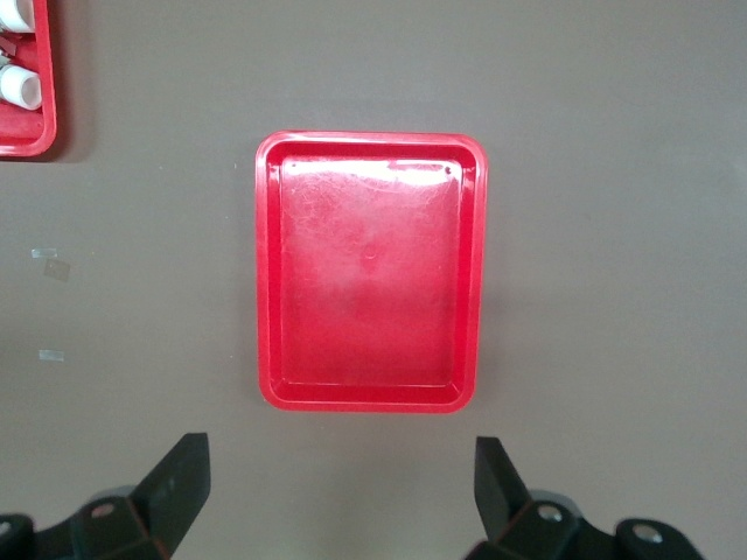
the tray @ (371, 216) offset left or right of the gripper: Right: 0.9 cm
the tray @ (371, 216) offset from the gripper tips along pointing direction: 40.0 cm
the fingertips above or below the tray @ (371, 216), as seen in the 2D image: Below
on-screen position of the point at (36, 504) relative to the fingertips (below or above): Below
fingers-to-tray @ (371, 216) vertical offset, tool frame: Up: 9.4 cm
